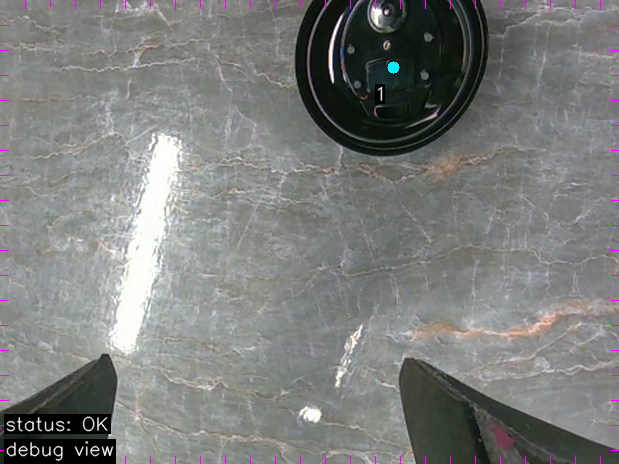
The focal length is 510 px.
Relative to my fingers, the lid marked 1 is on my right.
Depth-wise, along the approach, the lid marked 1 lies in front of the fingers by 7 in.
